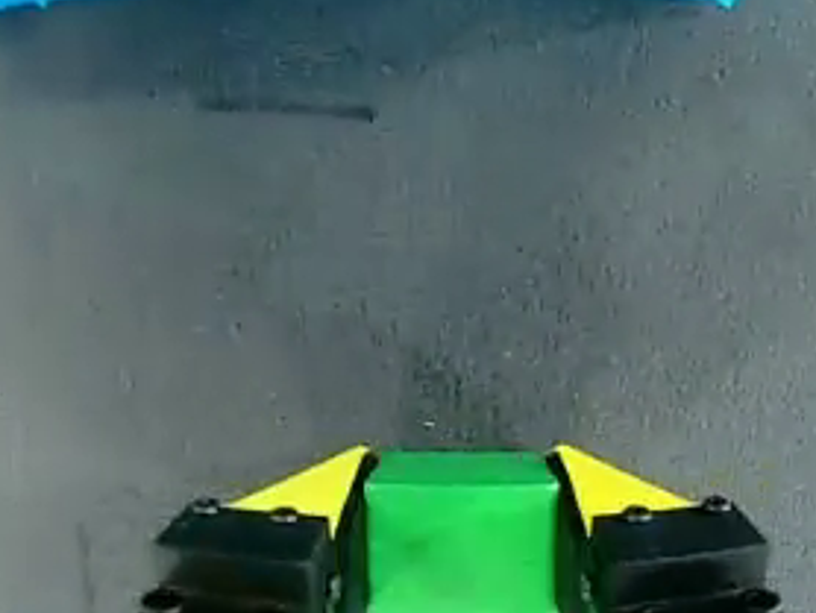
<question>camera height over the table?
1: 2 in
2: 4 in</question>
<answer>2: 4 in</answer>
